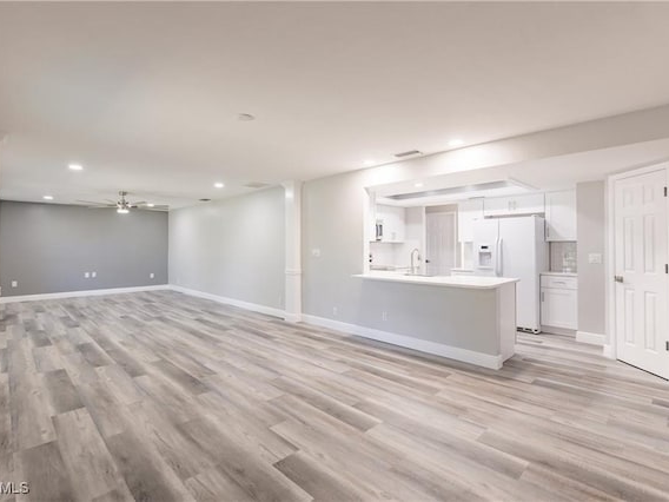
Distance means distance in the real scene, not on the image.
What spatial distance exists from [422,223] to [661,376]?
201 inches

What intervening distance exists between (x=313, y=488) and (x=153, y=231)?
33.3ft

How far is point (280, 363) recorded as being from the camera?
4.06 metres

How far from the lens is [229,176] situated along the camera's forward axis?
5729 millimetres

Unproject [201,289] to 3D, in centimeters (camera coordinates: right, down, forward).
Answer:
(-350, 101, 911)

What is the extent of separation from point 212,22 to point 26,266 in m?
9.63

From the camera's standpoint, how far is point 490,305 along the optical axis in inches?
159

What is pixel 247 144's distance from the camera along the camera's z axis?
3.99 m

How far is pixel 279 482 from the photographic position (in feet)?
6.64

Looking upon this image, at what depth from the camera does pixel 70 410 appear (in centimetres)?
286

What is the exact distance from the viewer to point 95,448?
232 centimetres

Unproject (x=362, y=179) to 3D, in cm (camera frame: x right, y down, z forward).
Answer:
(41, -107, 526)

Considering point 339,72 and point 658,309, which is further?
point 658,309

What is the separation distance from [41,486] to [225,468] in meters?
1.02

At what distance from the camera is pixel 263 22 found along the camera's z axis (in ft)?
6.10

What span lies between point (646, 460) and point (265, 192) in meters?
6.41

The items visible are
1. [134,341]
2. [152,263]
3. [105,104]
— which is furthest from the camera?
[152,263]

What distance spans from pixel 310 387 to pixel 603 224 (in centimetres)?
445

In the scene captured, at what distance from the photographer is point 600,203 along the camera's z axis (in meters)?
4.86

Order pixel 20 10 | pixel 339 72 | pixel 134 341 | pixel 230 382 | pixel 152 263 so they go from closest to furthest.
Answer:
pixel 20 10 < pixel 339 72 < pixel 230 382 < pixel 134 341 < pixel 152 263

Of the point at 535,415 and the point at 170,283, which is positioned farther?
the point at 170,283

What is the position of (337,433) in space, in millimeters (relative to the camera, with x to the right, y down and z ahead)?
(19, 1331, 2563)
